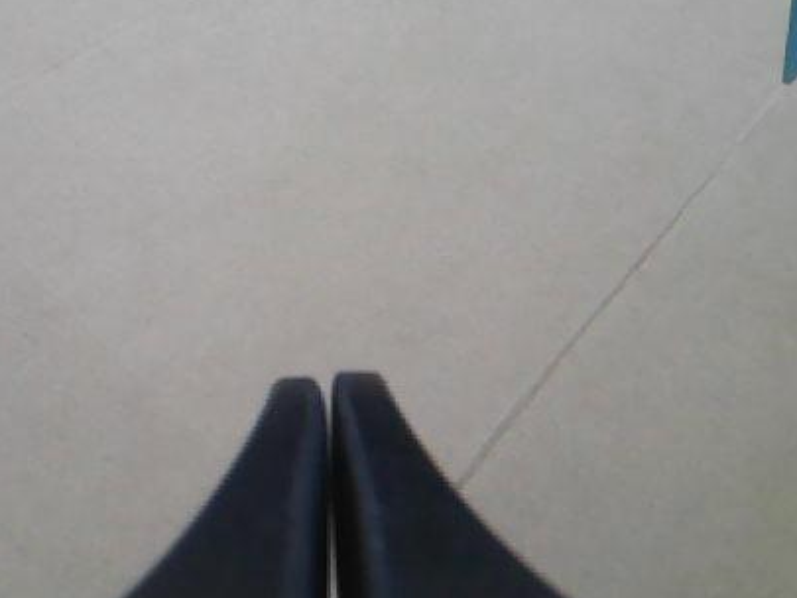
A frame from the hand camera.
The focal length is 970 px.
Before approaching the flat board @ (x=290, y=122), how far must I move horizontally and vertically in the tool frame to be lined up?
1.0 centimeters left / 2.6 centimeters down
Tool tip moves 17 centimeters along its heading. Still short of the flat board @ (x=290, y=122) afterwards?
yes
